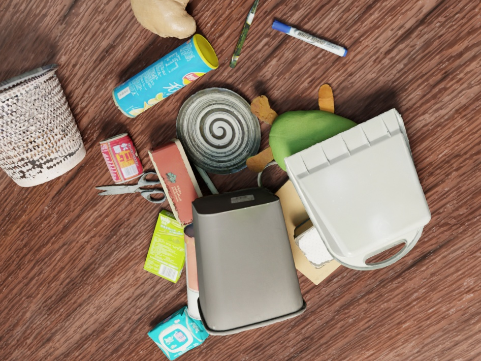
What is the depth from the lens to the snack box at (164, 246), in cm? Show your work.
Opposite edges: (171, 213), (154, 274)
Actual span parallel to the image plane ≈ 14.5 cm
Span in pixels = sqrt((171 - 154)^2 + (274 - 213)^2) = 63 px
Focal length ≈ 470 px
Distance from the camera = focal length * actual span / span in pixels = 470 * 14.5 / 63 = 108.2 cm
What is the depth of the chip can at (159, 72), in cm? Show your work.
Opposite edges: (119, 109), (212, 46)
Actual span parallel to the image plane ≈ 21.9 cm
Span in pixels = sqrt((212 - 119)^2 + (109 - 46)^2) = 112 px
Distance from the camera = focal length * actual span / span in pixels = 470 * 21.9 / 112 = 91.9 cm
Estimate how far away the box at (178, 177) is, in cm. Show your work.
Opposite edges: (161, 145), (192, 221)
Actual span parallel to the image plane ≈ 16.9 cm
Span in pixels = sqrt((192 - 161)^2 + (221 - 145)^2) = 82 px
Distance from the camera = focal length * actual span / span in pixels = 470 * 16.9 / 82 = 96.9 cm
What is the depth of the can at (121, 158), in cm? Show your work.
Opposite edges: (113, 136), (131, 180)
Actual span parallel to the image plane ≈ 10.1 cm
Span in pixels = sqrt((131 - 113)^2 + (180 - 136)^2) = 48 px
Distance from the camera = focal length * actual span / span in pixels = 470 * 10.1 / 48 = 98.9 cm
